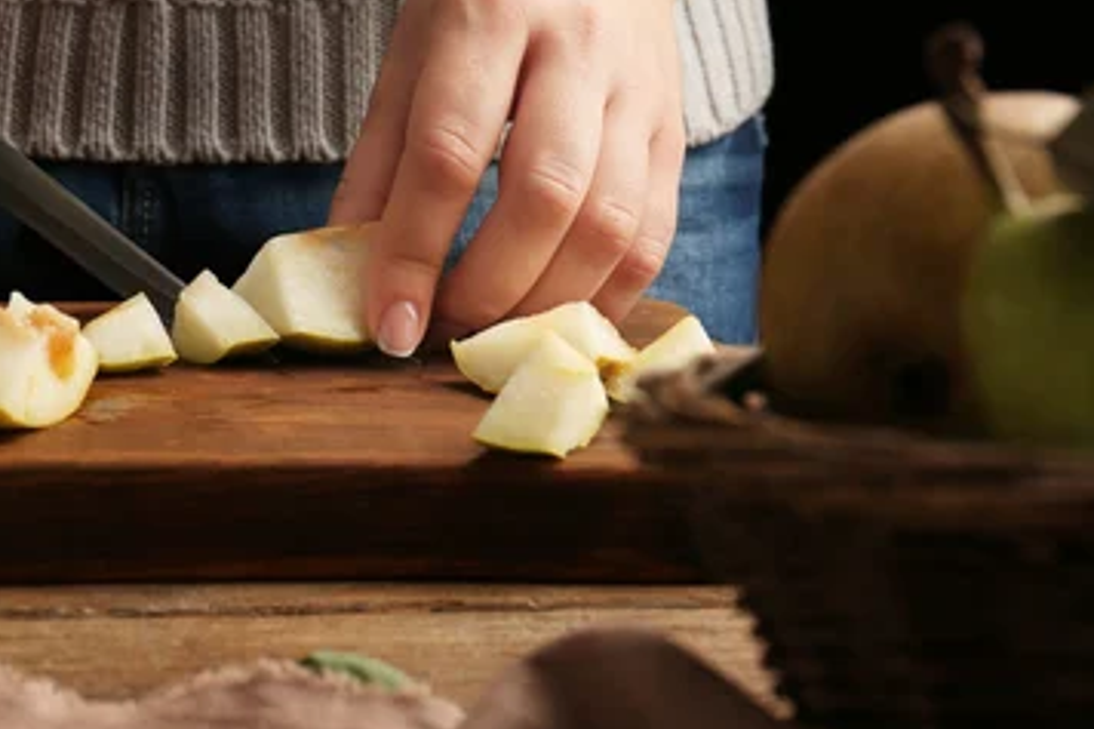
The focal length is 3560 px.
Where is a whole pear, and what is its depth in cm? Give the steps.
Pixel: (892, 262)
Edges: (803, 413), (991, 93)
Size in the image = sqrt((991 - 803)^2 + (413 - 93)^2) = 371 px
True size ≈ 7.8 cm
Distance = focal length * true size / size in the image = 3560 * 7.8 / 371 = 74.8 cm
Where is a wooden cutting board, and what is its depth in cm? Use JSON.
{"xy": [99, 490], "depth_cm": 93.7}
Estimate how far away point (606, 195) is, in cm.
106.0
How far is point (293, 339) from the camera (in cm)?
105.3
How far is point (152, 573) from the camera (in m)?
0.933
